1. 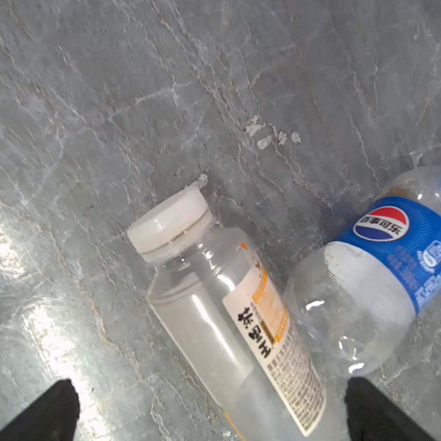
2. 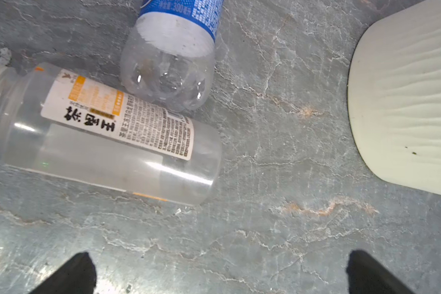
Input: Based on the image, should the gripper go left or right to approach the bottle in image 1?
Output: Right.
